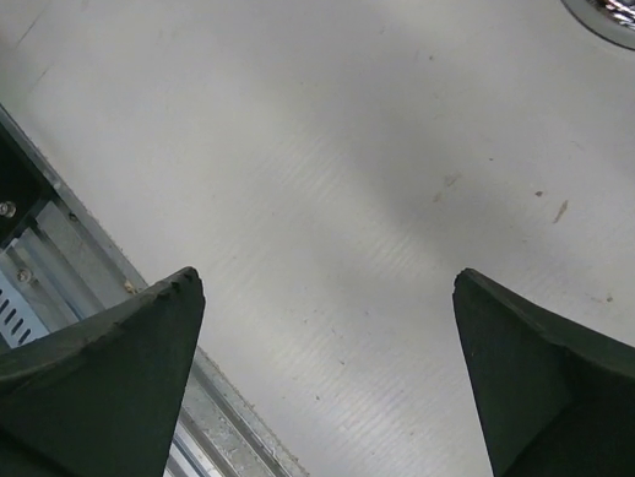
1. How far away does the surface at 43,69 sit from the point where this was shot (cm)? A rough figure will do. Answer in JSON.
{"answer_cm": 39}
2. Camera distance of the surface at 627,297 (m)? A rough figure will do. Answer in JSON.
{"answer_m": 0.27}
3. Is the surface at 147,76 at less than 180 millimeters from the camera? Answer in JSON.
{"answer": false}
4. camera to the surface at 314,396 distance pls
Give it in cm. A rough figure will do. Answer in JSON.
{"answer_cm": 32}
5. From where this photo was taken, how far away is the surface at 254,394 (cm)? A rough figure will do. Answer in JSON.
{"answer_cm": 33}
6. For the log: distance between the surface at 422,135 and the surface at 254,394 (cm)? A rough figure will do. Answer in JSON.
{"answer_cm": 21}
